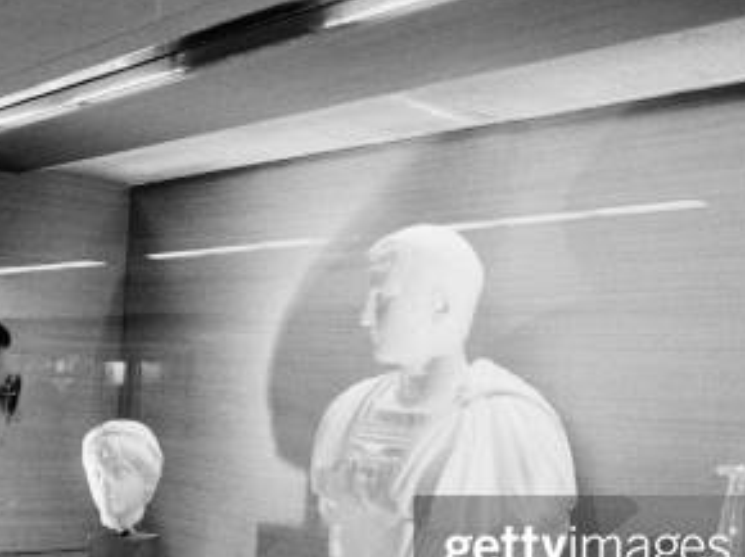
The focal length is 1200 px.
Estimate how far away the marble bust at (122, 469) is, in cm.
225.8
